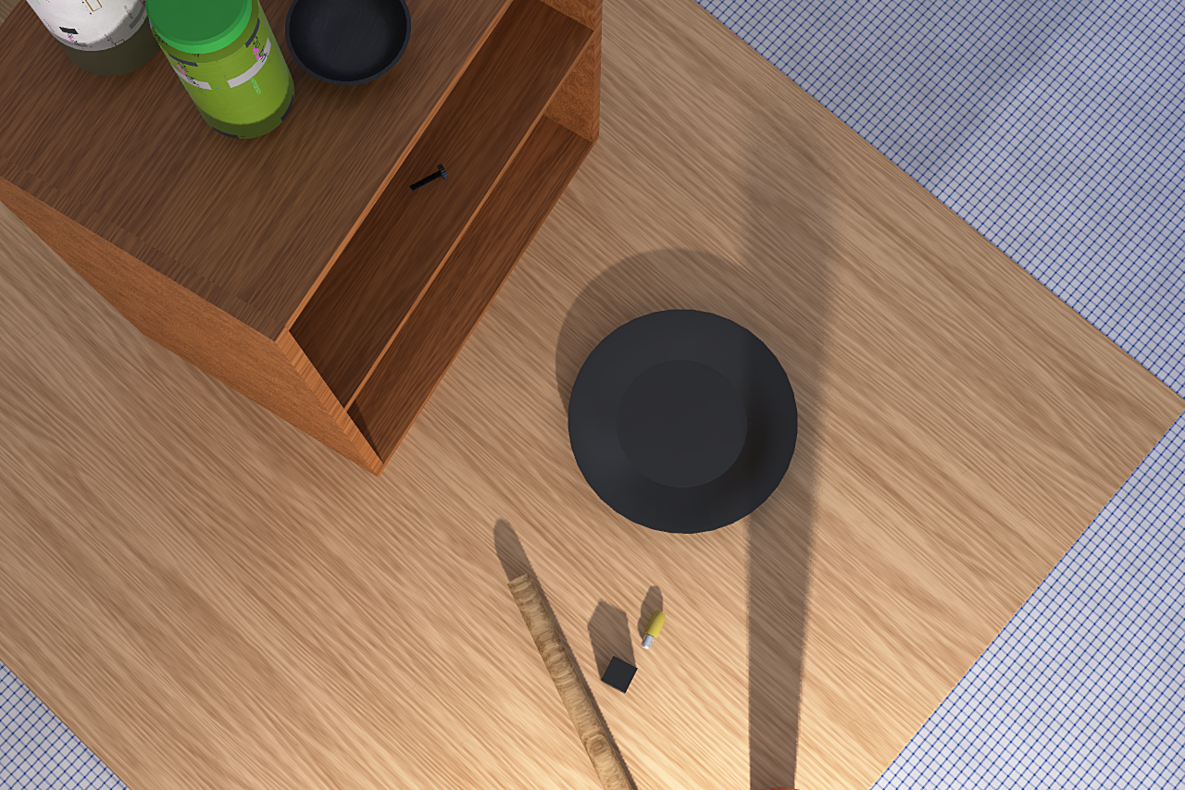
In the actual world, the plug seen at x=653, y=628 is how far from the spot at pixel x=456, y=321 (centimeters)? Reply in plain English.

About 38 cm, straight-line.

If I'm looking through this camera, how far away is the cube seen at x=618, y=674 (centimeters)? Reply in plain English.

Roughly 146 cm.

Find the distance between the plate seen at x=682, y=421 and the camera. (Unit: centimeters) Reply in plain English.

Its depth is about 155 cm.

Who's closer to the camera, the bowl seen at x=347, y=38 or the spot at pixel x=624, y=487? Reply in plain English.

The nearer one is the bowl seen at x=347, y=38.

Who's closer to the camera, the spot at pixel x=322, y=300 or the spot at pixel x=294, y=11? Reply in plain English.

The spot at pixel x=294, y=11 is in front.

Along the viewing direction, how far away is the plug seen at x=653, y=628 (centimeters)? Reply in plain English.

The camera is 149 cm from the plug seen at x=653, y=628.

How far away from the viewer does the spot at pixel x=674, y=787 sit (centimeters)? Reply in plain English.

It's 147 cm away.

